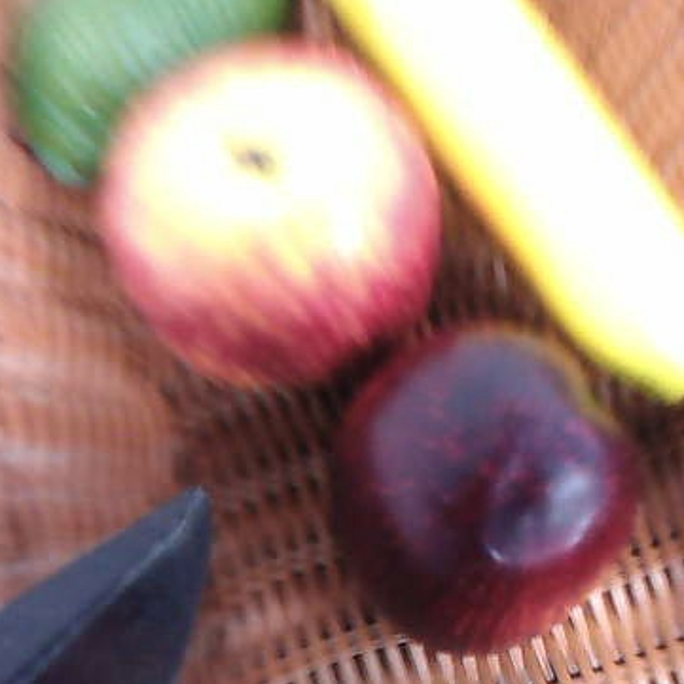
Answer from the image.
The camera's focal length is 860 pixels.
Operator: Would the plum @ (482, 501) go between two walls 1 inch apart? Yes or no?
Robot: No
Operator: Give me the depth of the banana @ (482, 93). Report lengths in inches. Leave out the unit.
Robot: 7.8
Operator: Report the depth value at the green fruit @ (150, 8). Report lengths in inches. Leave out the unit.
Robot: 7.8
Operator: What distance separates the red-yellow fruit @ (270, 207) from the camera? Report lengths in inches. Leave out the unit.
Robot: 6.4
